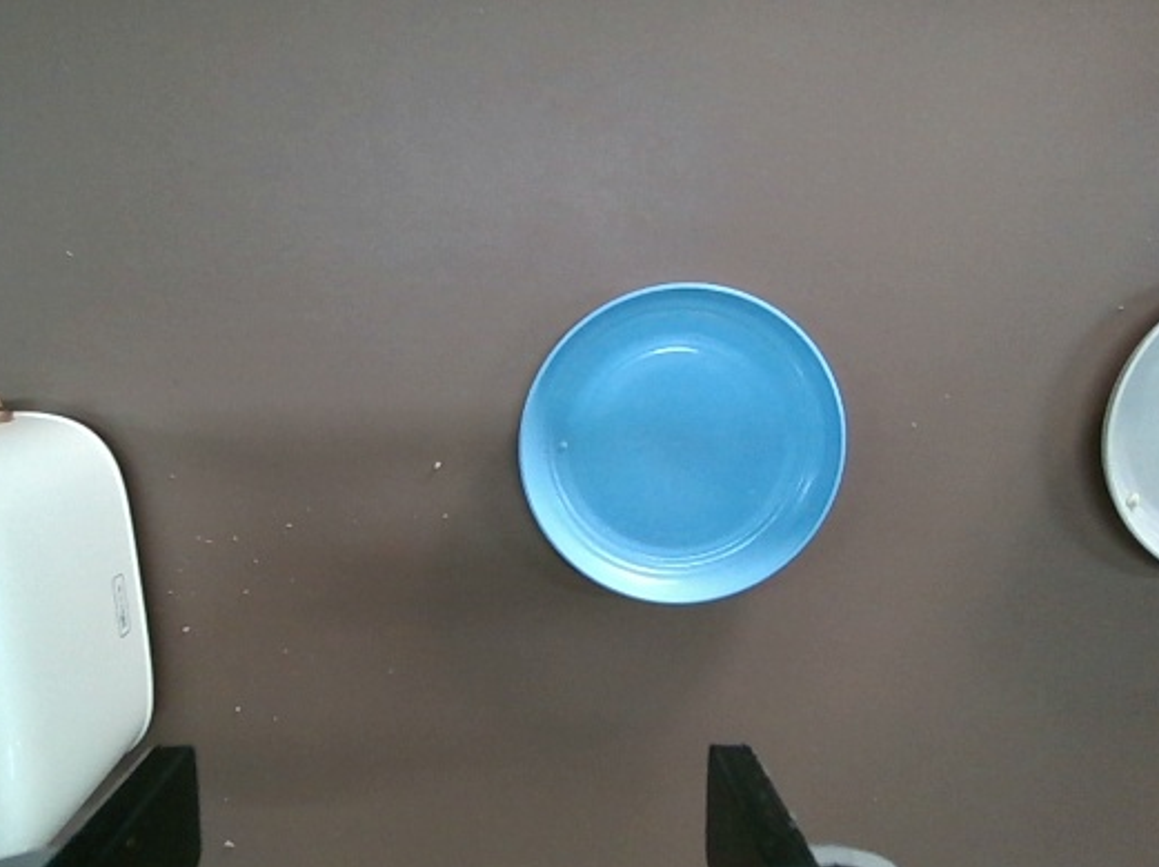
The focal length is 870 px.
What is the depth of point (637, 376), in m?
0.530
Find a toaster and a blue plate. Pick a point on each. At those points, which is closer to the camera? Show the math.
Toaster: at (14, 605), depth ≈ 40.7 cm
Blue plate: at (686, 443), depth ≈ 53.7 cm
Comparison: 40.7 < 53.7
Closer: toaster
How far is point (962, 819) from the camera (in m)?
0.593
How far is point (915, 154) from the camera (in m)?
0.517
